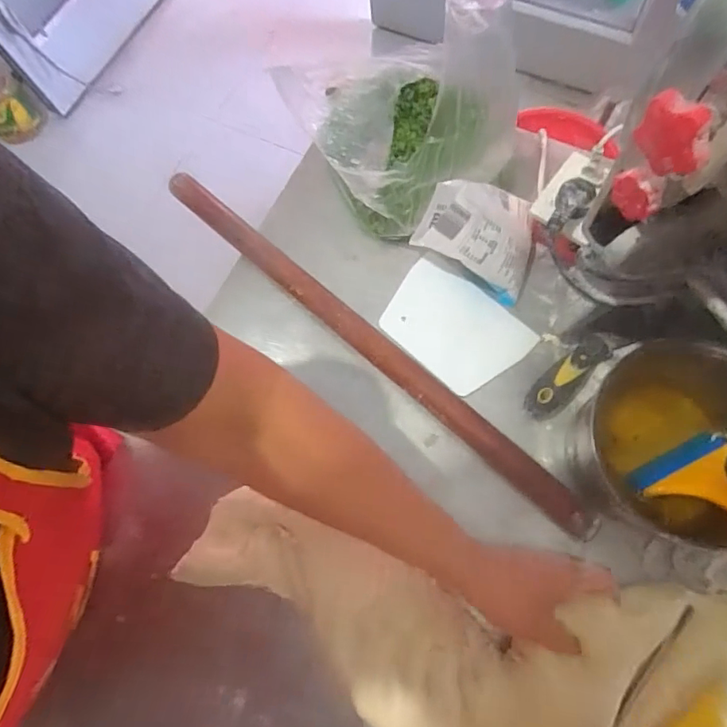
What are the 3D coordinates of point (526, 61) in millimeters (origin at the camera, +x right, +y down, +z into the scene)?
(516, -946, 1531)

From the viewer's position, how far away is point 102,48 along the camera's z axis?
1671mm

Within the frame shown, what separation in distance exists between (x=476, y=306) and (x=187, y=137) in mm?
1486

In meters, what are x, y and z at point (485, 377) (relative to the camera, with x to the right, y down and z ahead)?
(0.125, 0.014, 0.502)

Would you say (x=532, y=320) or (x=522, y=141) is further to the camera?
(x=522, y=141)

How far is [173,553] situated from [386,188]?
1.313 ft

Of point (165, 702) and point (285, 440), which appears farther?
point (165, 702)

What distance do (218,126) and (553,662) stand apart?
5.683ft

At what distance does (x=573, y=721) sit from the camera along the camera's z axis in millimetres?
355

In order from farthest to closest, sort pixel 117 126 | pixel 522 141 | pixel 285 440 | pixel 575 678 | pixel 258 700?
pixel 117 126 > pixel 522 141 > pixel 258 700 > pixel 575 678 > pixel 285 440

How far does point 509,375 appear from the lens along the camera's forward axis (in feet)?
1.647

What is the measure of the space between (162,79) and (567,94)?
4.348ft

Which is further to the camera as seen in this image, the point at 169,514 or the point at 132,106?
the point at 132,106

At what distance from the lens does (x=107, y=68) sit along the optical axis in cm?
168.0

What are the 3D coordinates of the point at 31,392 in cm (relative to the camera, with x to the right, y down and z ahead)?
(-14.5, 1.3, 22.9)

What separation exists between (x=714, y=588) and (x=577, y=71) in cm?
158.3

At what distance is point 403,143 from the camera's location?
0.554 m

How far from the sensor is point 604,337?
48.8cm

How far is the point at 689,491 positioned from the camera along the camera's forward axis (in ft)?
1.267

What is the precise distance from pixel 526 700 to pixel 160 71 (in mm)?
1974

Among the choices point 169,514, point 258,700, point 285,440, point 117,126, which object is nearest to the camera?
point 285,440

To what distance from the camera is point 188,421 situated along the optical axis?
0.318m

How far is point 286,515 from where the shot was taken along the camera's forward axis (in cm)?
45.1
